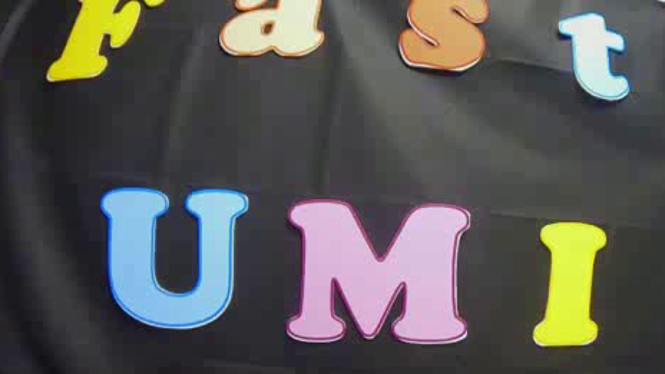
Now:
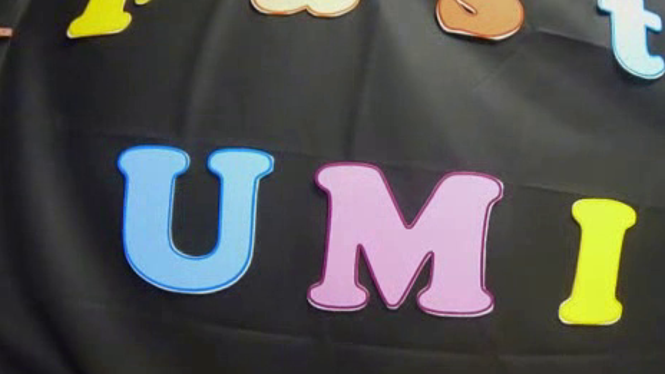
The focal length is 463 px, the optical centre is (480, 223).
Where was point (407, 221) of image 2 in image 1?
[379, 254]
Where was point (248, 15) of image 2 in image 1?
[218, 56]
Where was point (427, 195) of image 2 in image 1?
[397, 228]
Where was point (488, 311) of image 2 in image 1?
[462, 337]
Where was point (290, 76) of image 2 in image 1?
[259, 116]
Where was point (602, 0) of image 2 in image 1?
[563, 24]
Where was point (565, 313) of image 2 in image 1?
[540, 335]
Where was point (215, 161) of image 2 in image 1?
[193, 202]
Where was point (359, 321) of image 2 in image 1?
[337, 351]
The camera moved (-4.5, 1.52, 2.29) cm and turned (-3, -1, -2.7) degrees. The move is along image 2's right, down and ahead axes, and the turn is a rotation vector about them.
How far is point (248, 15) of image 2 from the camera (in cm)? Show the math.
Same point in image 1: (218, 56)
Lens distortion: too large to triangulate
Estimated depth ≈ 74.8 cm
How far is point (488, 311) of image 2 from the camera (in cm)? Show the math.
Same point in image 1: (462, 337)
Lens distortion: too large to triangulate
Estimated depth ≈ 86.3 cm
